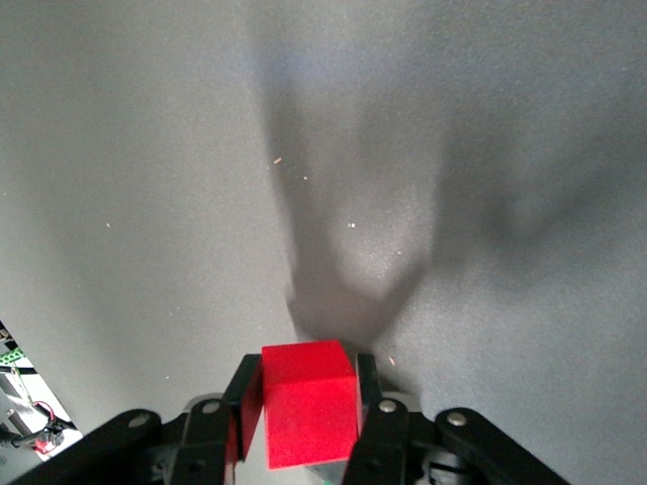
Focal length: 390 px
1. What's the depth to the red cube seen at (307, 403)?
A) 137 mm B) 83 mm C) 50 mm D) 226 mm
A
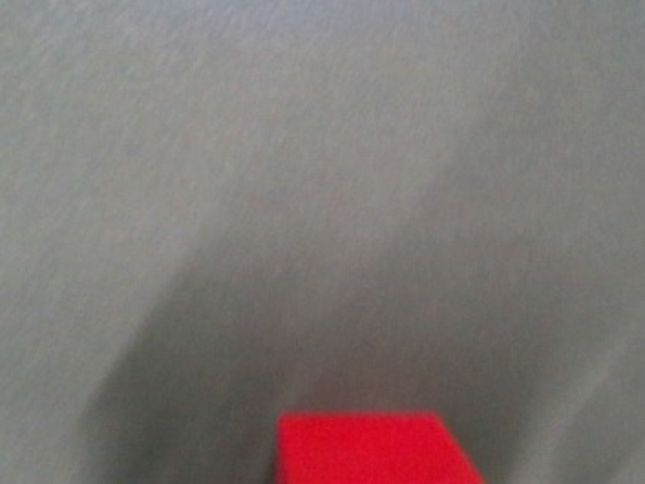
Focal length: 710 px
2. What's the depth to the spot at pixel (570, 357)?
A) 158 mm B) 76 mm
A
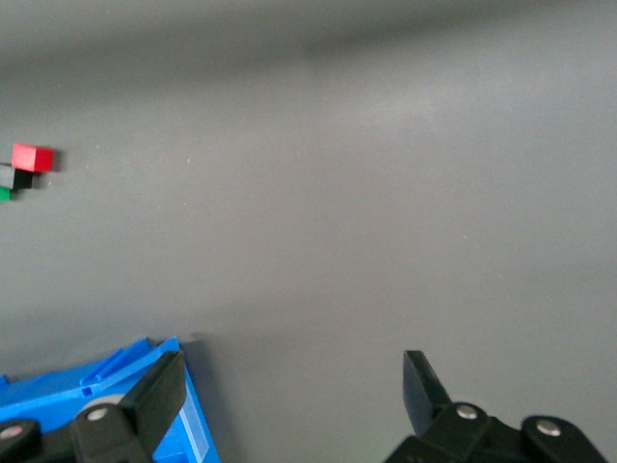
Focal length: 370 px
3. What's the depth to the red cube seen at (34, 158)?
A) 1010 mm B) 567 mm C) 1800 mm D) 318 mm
B
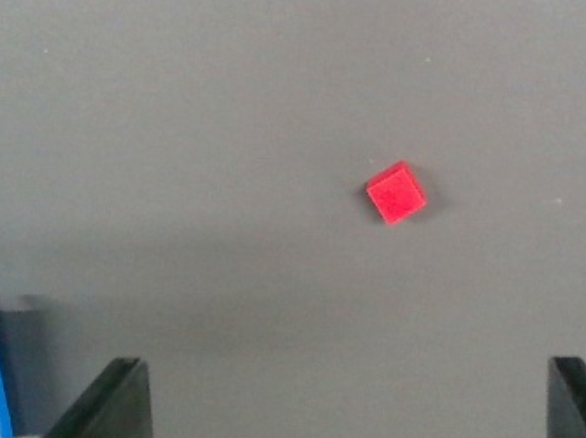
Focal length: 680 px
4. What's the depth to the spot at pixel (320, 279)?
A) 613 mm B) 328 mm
A
